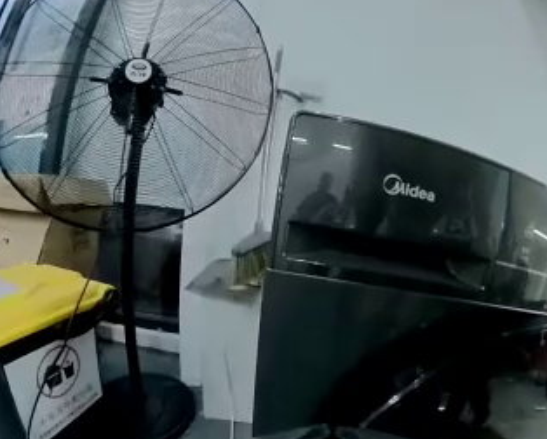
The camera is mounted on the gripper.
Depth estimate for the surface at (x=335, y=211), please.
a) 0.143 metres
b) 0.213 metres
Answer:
b) 0.213 metres
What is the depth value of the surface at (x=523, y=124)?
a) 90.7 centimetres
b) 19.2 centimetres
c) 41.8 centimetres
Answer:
a) 90.7 centimetres
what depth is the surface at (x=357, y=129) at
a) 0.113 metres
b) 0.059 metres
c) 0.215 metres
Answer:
c) 0.215 metres
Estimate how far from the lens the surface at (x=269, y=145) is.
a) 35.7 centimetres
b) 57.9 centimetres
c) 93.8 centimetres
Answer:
c) 93.8 centimetres
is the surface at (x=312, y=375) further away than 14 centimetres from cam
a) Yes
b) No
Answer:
a) Yes
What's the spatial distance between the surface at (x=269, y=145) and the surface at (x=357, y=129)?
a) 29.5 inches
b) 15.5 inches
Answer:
a) 29.5 inches
